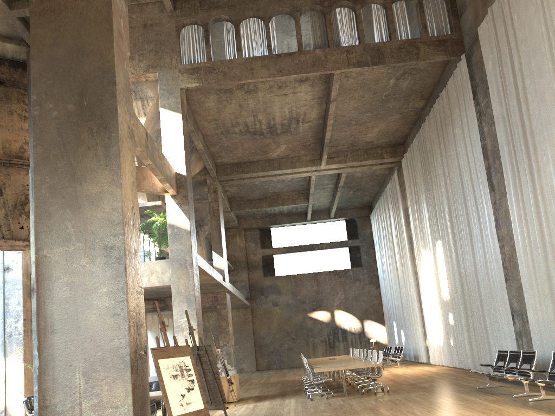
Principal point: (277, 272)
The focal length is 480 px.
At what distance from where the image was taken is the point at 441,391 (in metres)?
11.0

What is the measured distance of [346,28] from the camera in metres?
13.8

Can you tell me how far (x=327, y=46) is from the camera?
13.7 metres

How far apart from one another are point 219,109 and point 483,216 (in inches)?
356

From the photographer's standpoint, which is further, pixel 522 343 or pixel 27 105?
pixel 522 343

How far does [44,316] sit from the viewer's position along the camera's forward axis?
557 centimetres

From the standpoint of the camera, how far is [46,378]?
5.46 m

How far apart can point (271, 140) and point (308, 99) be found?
10.3 ft

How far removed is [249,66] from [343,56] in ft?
8.69

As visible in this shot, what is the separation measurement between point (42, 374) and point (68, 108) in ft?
10.7

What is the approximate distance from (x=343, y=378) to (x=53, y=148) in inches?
355

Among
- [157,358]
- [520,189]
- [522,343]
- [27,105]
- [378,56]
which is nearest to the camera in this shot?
[157,358]

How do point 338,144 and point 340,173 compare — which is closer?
point 338,144

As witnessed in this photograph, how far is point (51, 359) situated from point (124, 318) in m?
0.96

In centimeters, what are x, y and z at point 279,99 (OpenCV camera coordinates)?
(6, -568, 1568)

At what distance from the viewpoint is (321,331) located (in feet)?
94.5

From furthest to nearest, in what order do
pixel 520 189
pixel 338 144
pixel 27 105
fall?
1. pixel 338 144
2. pixel 520 189
3. pixel 27 105

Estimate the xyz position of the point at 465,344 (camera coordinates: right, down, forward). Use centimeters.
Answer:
(593, 226, 1499)

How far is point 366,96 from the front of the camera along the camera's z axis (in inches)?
629

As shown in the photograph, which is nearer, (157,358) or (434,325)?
(157,358)

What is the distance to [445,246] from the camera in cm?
1601

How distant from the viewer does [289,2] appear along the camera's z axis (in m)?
13.6

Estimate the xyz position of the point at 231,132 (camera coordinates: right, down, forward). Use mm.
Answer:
(-1699, -5196, 17674)
